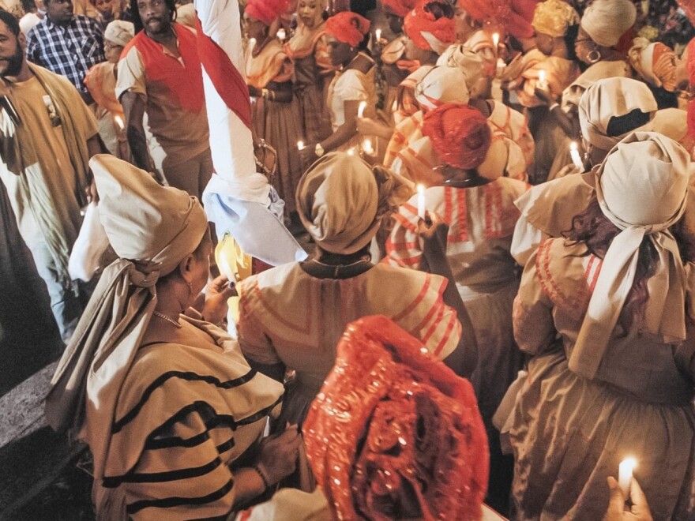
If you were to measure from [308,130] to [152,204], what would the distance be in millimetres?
788

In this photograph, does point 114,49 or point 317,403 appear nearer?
point 317,403

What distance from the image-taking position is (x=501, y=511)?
1.75 m

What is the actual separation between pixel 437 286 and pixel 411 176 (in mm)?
355

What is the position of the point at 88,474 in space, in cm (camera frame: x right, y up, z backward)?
(-87, -72, -210)

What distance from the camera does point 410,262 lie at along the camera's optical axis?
1534 mm

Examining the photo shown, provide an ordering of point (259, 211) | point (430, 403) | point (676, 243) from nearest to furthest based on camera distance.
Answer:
point (430, 403), point (676, 243), point (259, 211)

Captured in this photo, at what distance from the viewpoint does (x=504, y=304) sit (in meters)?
1.67

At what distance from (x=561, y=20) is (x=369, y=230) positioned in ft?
2.80

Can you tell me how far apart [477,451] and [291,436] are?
52 cm

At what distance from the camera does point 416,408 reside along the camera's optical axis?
971 millimetres

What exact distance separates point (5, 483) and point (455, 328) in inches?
60.6

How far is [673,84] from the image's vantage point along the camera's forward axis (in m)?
1.52

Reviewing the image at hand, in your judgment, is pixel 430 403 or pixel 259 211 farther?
pixel 259 211

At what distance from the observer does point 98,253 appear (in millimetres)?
1621

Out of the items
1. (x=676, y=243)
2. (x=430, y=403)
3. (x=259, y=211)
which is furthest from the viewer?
(x=259, y=211)

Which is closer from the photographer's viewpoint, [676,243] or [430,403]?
[430,403]

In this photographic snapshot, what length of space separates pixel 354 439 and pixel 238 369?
0.42 metres

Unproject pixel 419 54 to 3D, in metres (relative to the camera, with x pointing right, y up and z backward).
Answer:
(0.22, 0.64, -1.96)

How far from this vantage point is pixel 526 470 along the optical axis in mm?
1695

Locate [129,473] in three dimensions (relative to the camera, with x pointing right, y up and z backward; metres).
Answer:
(-0.41, -0.40, -1.20)

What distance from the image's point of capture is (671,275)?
1.33 m

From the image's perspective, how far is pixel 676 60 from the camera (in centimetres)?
151
